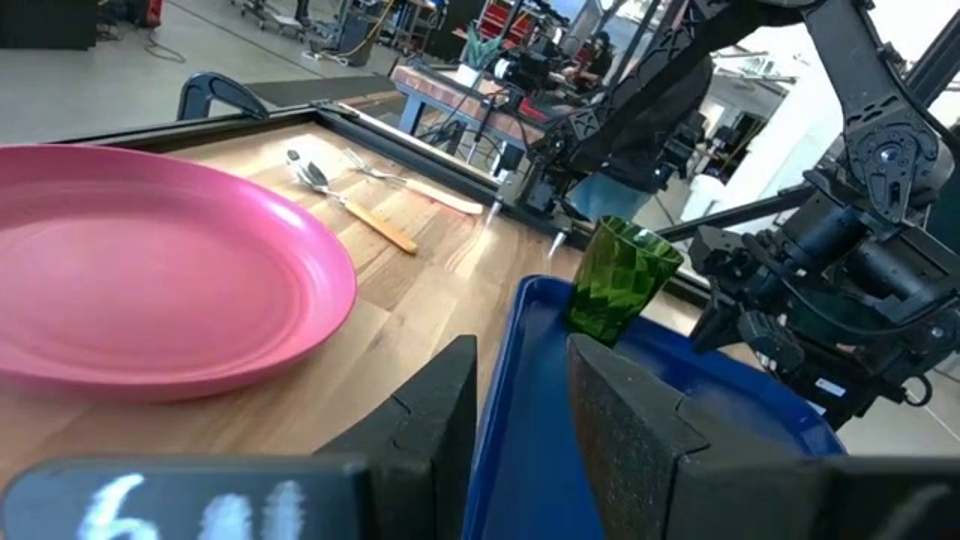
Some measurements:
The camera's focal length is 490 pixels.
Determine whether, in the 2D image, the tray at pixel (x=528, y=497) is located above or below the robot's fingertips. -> In the 2D image, the tray at pixel (x=528, y=497) is below the robot's fingertips.
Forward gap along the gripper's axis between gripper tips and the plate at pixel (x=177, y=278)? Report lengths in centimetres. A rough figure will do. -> I'd say 22 cm.
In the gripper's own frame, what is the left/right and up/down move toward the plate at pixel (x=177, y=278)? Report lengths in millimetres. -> Move 223 mm left and 61 mm down.
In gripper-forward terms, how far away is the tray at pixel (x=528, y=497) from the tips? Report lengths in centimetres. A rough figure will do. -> Looks like 14 cm.
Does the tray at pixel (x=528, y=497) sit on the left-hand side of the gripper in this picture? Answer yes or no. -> No
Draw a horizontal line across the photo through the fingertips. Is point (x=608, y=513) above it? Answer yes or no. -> No.
